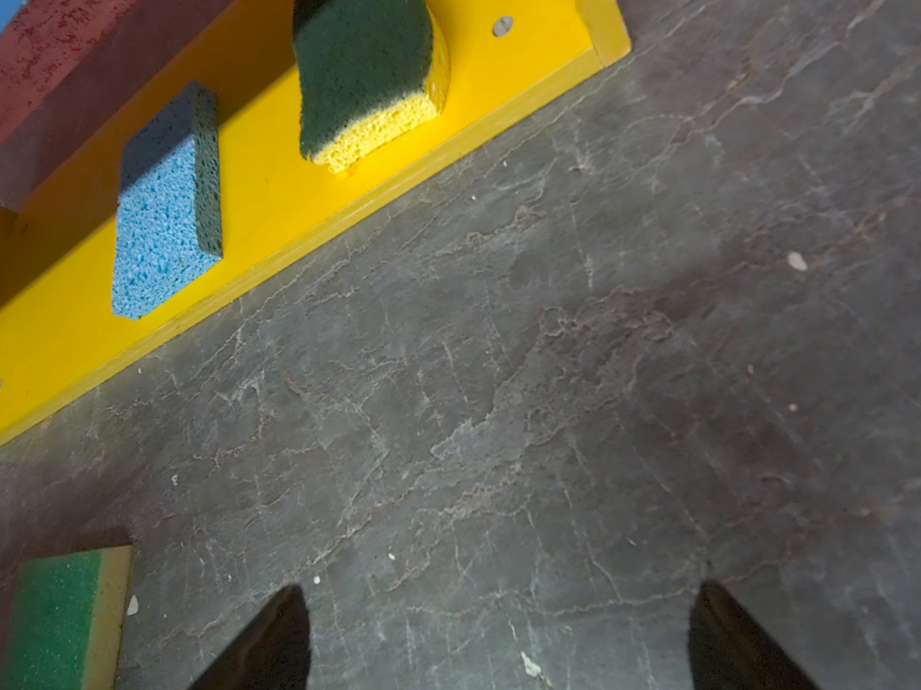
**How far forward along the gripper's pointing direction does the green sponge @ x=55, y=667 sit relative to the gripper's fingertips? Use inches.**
The green sponge @ x=55, y=667 is 4 in ahead.

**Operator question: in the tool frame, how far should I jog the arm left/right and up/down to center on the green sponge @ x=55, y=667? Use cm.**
Go 21 cm to the left and 16 cm down.

